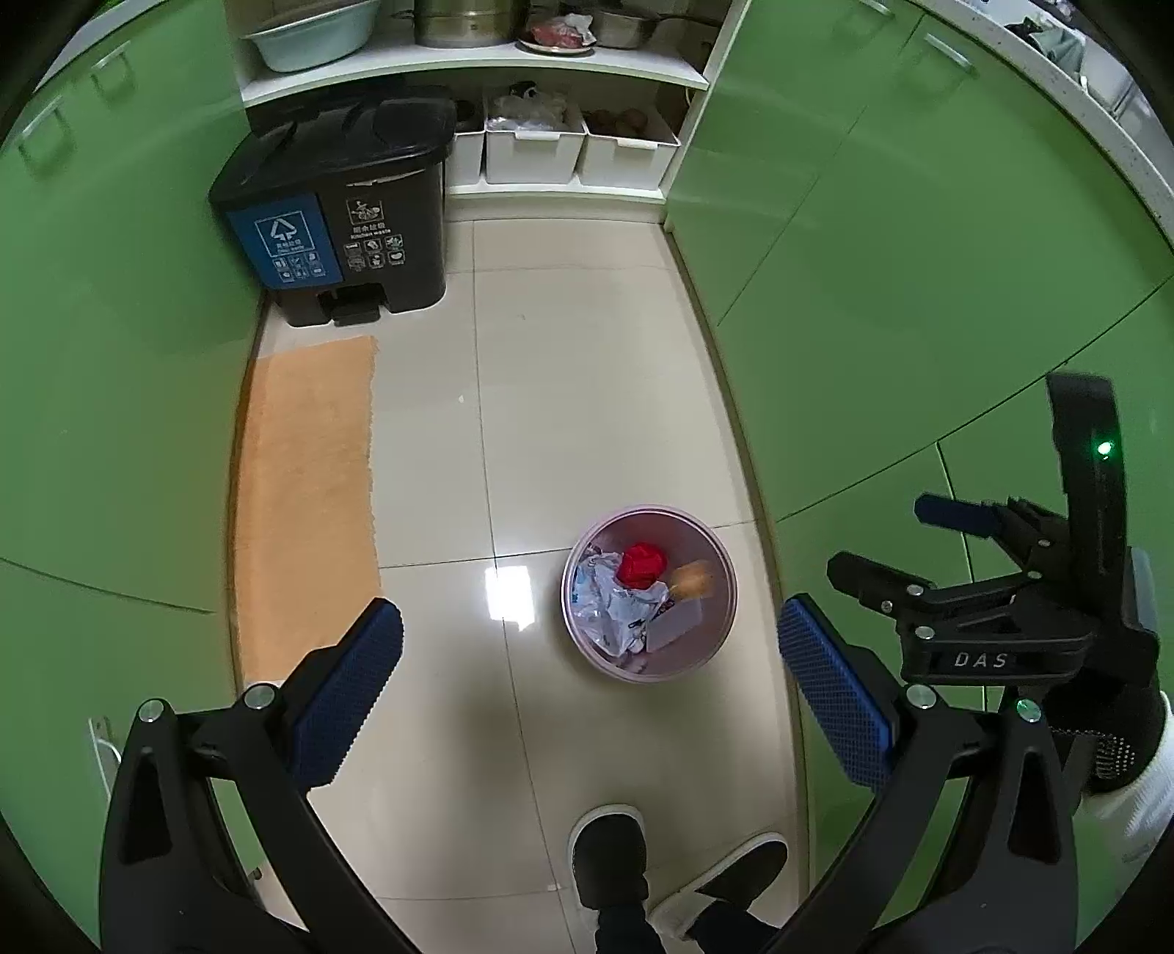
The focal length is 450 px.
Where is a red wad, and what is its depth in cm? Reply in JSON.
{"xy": [643, 563], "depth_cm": 60.6}
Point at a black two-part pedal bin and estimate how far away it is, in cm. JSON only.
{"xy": [338, 213], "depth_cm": 53.3}
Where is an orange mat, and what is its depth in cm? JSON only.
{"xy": [309, 507], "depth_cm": 65.0}
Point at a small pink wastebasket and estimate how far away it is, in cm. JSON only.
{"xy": [716, 635], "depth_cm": 51.1}
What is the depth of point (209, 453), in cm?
53.9
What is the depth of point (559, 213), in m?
0.952
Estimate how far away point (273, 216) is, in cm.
48.7
